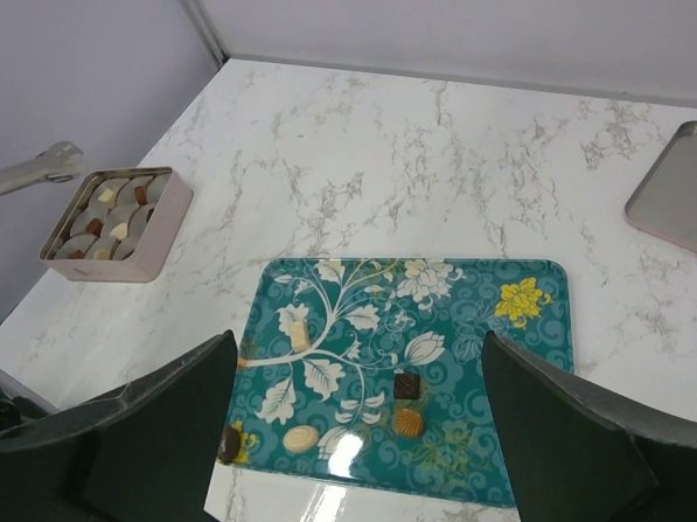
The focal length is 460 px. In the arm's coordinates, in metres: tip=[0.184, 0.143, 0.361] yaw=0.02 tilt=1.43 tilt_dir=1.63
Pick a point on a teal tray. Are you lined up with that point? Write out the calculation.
Teal tray: pixel (383, 318)
Spot straight below the gripper: (450, 489)
Offset right in the image ≈ -0.057 m
Offset up in the image ≈ 0.190 m
Image right, in the arm's axes = (cos(yaw), sin(yaw)) = (cos(0.02), sin(0.02)) = (1.000, 0.020)
Image up, in the arm's axes = (-sin(yaw), cos(yaw)) = (-0.020, 1.000)
Move = offset right × image right + offset up × image up = -0.057 × (1.000, 0.020) + 0.190 × (-0.020, 1.000) = (-0.061, 0.189) m
Goal = tip + move = (0.184, 0.143) + (-0.061, 0.189) = (0.123, 0.332) m
Length of the move = √((-0.061)² + 0.189²) = 0.199 m
Lined up (within 0.02 m)? 0.199 ≥ 0.02, so no
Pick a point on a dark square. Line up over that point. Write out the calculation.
Dark square: pixel (406, 382)
Spot straight below the gripper: (450, 489)
Offset right in the image ≈ -0.033 m
Offset up in the image ≈ 0.105 m
Image right, in the arm's axes = (cos(yaw), sin(yaw)) = (cos(0.02), sin(0.02)) = (1.000, 0.020)
Image up, in the arm's axes = (-sin(yaw), cos(yaw)) = (-0.020, 1.000)
Move = offset right × image right + offset up × image up = -0.033 × (1.000, 0.020) + 0.105 × (-0.020, 1.000) = (-0.035, 0.104) m
Goal = tip + move = (0.184, 0.143) + (-0.035, 0.104) = (0.149, 0.247) m
Length of the move = √((-0.035)² + 0.104²) = 0.110 m
Lined up before moving (within 0.02 m)? 0.110 ≥ 0.02, so no
